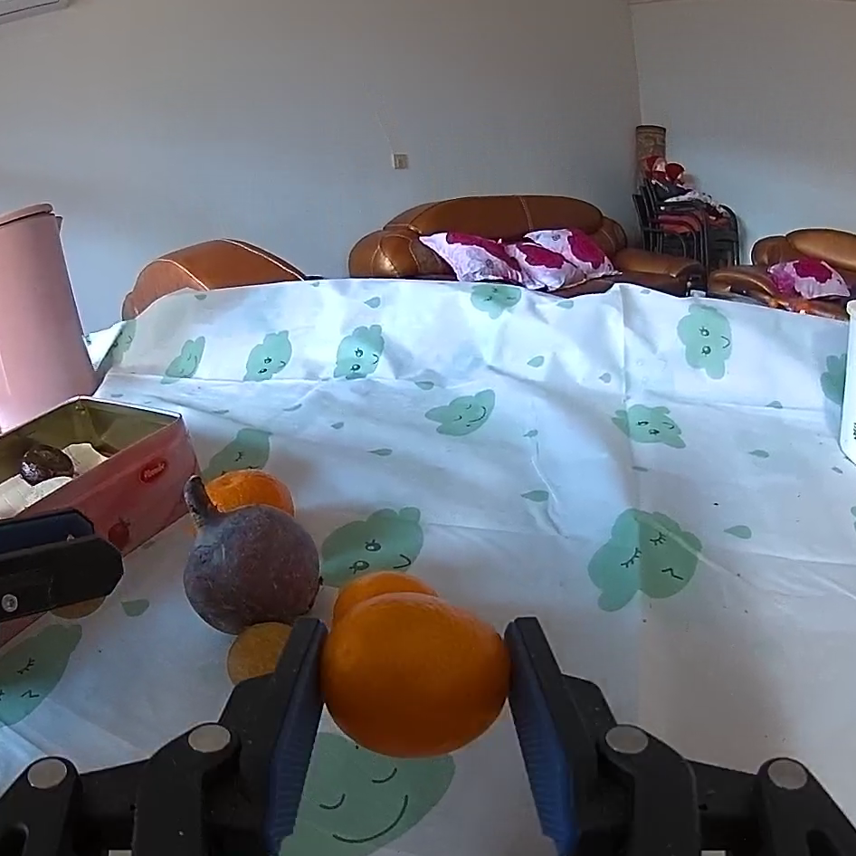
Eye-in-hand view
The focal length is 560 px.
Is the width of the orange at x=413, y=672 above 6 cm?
Nope.

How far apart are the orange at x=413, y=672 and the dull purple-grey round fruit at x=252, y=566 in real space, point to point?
9.6 cm.

